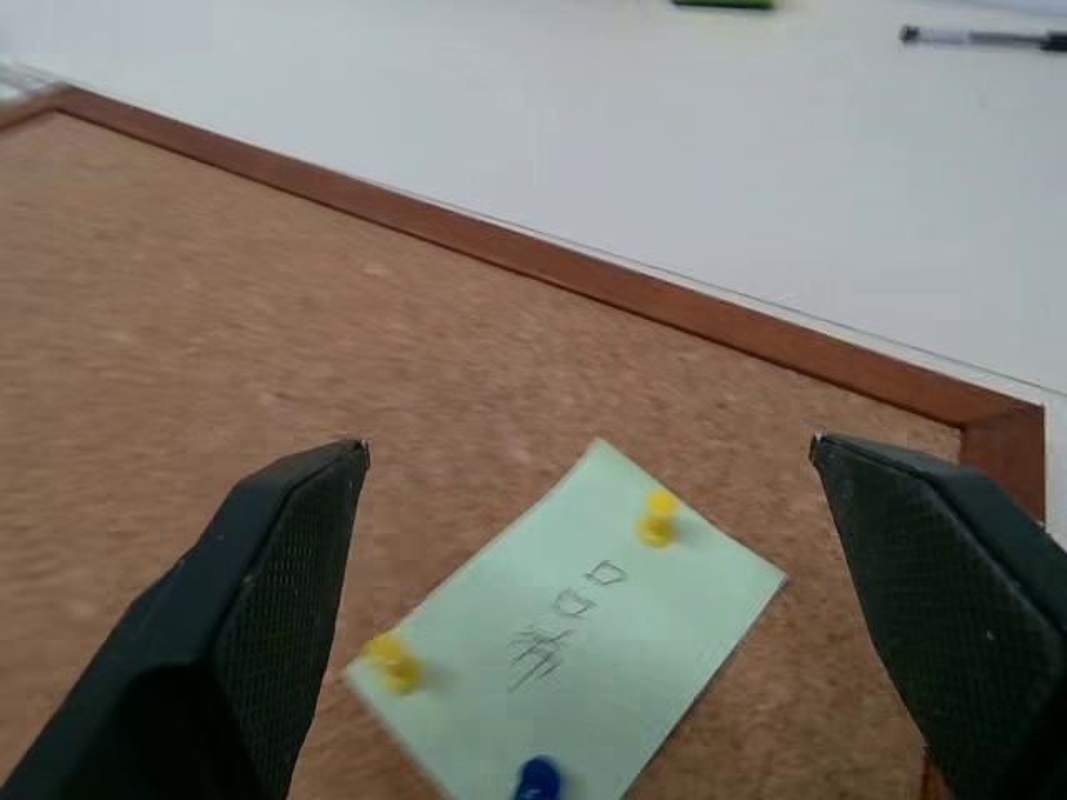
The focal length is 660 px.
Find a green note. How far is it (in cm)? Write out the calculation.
Position in the image: (569, 645)
Endpoints: (488, 544), (664, 738)
Size in the image = √((664 - 488)² + (738 - 544)²) = 262 px
Real size ≈ 5.0 cm
Depth = focal length × real size / size in the image = 660 × 5.0 / 262 = 12.6 cm
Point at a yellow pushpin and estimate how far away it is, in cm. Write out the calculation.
Position in the image: (657, 524)
Endpoints: (653, 546), (662, 490)
Size in the image = √((662 - 653)² + (546 - 490)²) = 57 px
Real size ≈ 1.3 cm
Depth = focal length × real size / size in the image = 660 × 1.3 / 57 = 15.1 cm
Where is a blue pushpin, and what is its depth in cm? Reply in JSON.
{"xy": [546, 774], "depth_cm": 10.6}
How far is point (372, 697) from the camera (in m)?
0.118
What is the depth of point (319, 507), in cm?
8.0
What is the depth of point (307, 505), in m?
0.076
